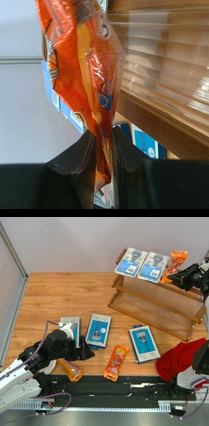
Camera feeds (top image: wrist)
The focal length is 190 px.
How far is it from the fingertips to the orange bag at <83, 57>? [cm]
Approximately 6.2 cm.
